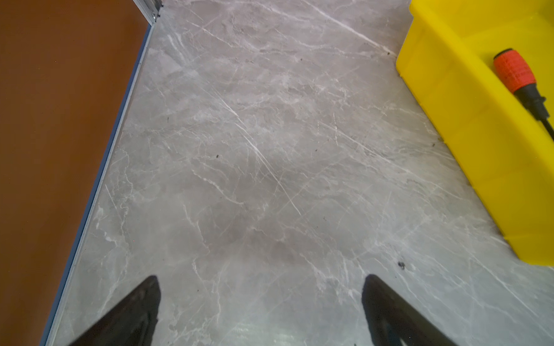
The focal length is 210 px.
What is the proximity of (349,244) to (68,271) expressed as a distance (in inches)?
13.42

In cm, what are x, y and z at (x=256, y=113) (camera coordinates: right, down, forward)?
(-3.0, -7.7, 28.6)

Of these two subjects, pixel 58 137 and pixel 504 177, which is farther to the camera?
pixel 58 137

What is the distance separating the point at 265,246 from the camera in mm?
225

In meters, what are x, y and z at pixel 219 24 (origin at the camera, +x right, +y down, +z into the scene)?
(-0.105, -0.251, 0.368)

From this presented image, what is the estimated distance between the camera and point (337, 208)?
8.92 inches

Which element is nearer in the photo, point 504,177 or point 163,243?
point 504,177

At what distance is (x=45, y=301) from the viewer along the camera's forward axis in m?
0.235

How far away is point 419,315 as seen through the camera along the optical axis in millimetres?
74

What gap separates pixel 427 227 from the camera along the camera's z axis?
0.683 feet

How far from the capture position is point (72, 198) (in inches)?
10.53

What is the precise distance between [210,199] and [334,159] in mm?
154

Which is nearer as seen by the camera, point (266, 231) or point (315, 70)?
point (266, 231)

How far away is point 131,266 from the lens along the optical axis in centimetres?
24.0

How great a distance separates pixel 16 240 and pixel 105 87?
230 millimetres

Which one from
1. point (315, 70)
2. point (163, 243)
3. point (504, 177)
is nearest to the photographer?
point (504, 177)

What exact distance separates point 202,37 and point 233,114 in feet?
0.600

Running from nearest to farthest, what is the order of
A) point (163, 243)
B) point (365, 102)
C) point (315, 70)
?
point (163, 243)
point (365, 102)
point (315, 70)

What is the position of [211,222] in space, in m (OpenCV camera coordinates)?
(-0.078, 0.054, 0.243)

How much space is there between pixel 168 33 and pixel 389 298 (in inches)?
19.58

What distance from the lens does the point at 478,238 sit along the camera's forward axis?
0.653 feet

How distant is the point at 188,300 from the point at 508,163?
30.3 centimetres

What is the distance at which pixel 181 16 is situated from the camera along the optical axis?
39.8 centimetres
